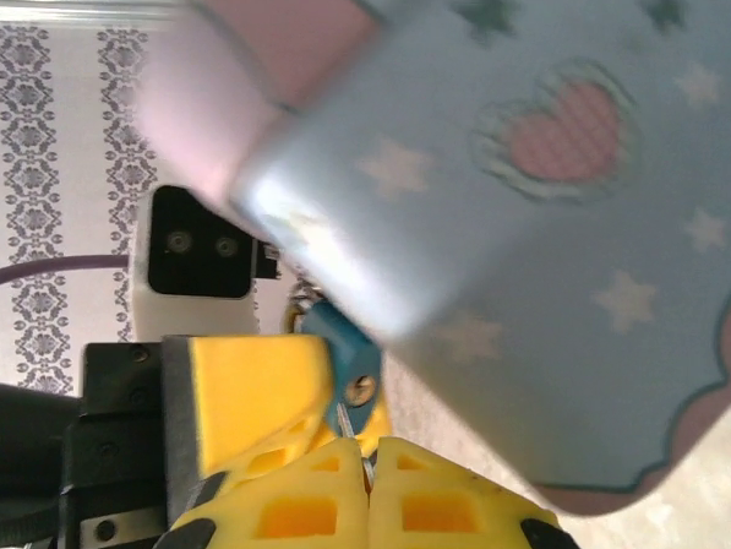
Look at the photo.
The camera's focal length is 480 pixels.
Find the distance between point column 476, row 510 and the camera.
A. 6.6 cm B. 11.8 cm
A. 6.6 cm
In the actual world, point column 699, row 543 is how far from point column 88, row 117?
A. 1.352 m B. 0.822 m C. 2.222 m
B. 0.822 m
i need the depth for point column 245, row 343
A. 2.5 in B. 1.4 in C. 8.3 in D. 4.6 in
D. 4.6 in
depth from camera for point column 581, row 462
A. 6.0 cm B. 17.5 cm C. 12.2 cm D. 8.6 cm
A. 6.0 cm
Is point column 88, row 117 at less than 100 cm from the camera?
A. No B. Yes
B. Yes
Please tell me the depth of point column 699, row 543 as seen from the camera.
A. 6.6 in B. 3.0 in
A. 6.6 in
